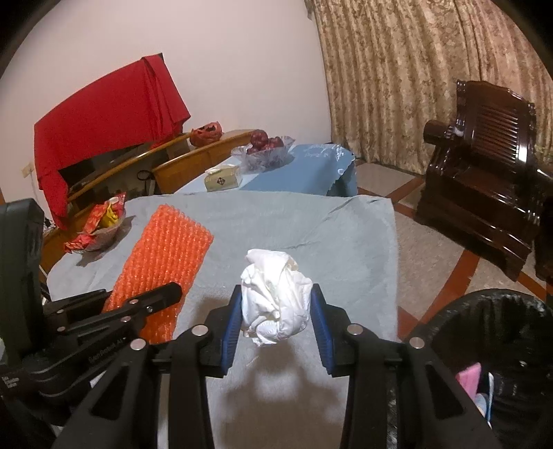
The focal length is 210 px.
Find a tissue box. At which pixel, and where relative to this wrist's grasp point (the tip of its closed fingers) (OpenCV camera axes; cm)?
[221, 178], offset (-18.4, -22.7, 54.4)

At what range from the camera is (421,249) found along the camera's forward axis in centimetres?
93.8

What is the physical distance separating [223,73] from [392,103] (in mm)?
1588

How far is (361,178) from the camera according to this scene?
5.724ft

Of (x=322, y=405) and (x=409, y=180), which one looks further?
(x=409, y=180)

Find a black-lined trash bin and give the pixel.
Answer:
[501,345]

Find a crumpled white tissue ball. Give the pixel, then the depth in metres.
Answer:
[273,297], 0.104 metres

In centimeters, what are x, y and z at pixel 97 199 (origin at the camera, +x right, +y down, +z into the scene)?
(-143.2, -28.7, 123.3)

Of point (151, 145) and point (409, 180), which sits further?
point (409, 180)

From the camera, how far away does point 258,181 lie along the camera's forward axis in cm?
70.4

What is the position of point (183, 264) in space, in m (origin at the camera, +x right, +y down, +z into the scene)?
(-0.083, 0.025, 0.174)

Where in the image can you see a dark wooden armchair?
[484, 166]

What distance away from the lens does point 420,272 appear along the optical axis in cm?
82.9

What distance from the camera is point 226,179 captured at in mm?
674

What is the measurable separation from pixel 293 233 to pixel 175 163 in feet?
3.79

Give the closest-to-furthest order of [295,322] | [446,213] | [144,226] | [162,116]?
[295,322] < [144,226] < [446,213] < [162,116]

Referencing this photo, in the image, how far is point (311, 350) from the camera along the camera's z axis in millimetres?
219

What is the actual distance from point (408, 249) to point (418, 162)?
1.23m

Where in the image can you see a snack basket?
(100,228)

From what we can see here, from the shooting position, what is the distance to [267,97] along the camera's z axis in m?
1.76

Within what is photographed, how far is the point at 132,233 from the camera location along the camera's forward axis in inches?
23.44

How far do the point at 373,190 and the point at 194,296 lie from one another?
1566mm
